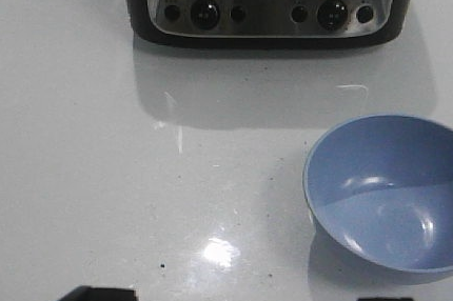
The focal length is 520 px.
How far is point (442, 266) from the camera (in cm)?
35.5
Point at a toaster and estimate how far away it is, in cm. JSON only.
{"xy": [210, 14], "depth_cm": 47.2}
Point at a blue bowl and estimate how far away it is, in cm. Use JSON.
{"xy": [409, 198], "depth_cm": 40.4}
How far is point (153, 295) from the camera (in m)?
0.36
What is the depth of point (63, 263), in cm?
37.6
